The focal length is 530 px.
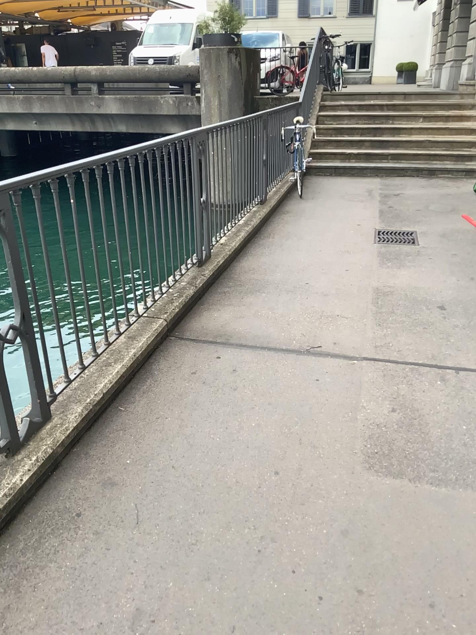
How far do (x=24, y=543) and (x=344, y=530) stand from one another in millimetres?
1123

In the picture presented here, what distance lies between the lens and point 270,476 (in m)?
2.13

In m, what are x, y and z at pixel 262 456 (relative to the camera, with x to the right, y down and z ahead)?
(0.11, 0.62, 2.24)

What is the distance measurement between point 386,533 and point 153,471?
36.5 inches

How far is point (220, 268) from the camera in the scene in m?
4.53

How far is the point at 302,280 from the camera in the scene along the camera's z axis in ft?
13.7

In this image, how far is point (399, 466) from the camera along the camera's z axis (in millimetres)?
2182

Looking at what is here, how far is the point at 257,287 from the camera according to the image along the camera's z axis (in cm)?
405

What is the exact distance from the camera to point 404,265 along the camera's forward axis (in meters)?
4.48

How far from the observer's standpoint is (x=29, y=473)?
201 centimetres

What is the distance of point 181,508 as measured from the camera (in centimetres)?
197

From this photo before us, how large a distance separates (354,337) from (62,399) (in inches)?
69.6

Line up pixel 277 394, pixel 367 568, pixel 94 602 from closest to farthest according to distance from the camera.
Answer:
pixel 94 602
pixel 367 568
pixel 277 394

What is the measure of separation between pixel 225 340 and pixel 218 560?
1637 mm

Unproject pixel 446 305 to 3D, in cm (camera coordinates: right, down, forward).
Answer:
(147, -4, 370)

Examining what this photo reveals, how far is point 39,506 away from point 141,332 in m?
1.19

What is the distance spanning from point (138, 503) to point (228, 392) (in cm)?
85

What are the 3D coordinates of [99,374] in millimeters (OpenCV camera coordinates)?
(-679, 315, 2596)

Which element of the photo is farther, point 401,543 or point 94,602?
point 401,543

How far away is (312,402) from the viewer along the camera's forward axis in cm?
262

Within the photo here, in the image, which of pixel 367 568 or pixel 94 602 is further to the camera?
pixel 367 568

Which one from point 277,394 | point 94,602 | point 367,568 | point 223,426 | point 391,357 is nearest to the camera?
point 94,602
